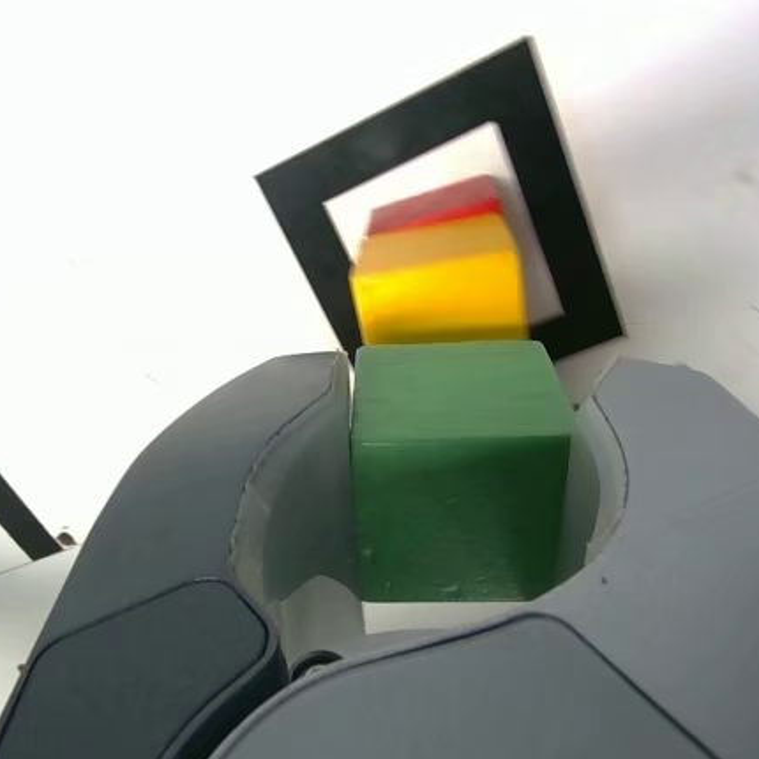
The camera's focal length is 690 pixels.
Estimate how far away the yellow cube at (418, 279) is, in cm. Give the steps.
Actual size ≈ 4.1 cm
Edges: (351, 283), (520, 275)
Size in the image = sqrt((520 - 351)^2 + (283 - 275)^2) = 169 px
Distance from the camera = focal length * actual size / size in the image = 690 * 4.1 / 169 = 16.7 cm
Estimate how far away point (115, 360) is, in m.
0.28
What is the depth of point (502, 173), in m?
0.23
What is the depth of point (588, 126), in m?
0.22
